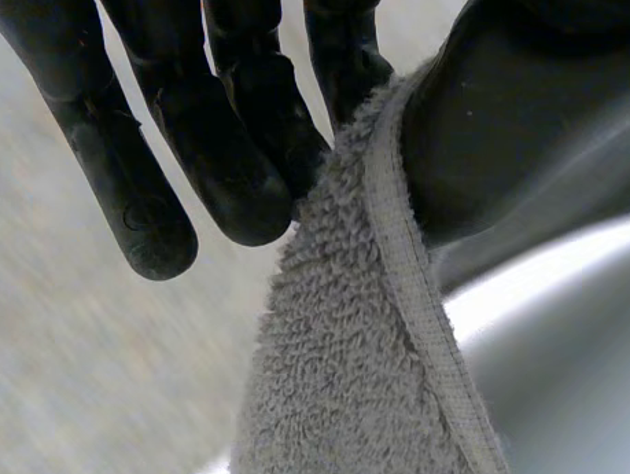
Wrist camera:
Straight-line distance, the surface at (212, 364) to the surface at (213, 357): 0.3 inches.
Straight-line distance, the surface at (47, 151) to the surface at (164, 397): 11.0 inches.
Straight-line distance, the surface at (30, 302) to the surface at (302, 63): 15.3 inches.
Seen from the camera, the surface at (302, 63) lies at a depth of 24.8 inches.
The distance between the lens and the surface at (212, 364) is 23.3 inches.
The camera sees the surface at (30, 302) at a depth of 20.8 inches.
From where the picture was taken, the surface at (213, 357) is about 23.3 inches away.
